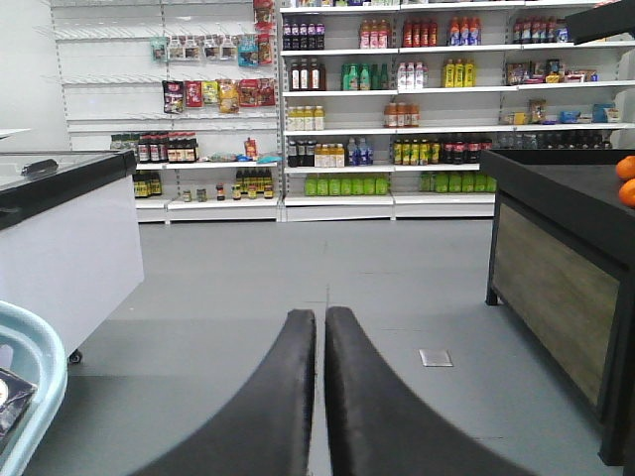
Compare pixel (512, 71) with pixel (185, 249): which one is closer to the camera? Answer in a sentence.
Comparing pixel (512, 71) with pixel (185, 249), the nearer to the camera is pixel (185, 249).

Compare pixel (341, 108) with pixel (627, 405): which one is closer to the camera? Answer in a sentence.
Comparing pixel (341, 108) with pixel (627, 405), the nearer to the camera is pixel (627, 405).

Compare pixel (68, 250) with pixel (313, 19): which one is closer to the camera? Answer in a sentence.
Comparing pixel (68, 250) with pixel (313, 19), the nearer to the camera is pixel (68, 250).

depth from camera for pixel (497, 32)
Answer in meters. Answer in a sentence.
Pixel (497, 32) lies at roughly 3.9 m from the camera.

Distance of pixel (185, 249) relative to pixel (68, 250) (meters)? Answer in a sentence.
Taking depth into account, pixel (68, 250) and pixel (185, 249) are 2.0 m apart.

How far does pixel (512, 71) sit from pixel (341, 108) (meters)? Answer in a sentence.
Pixel (341, 108) and pixel (512, 71) are 1.4 m apart.

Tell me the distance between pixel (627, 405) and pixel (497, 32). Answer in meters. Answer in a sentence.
The segment joining pixel (627, 405) and pixel (497, 32) has a length of 3.3 m.

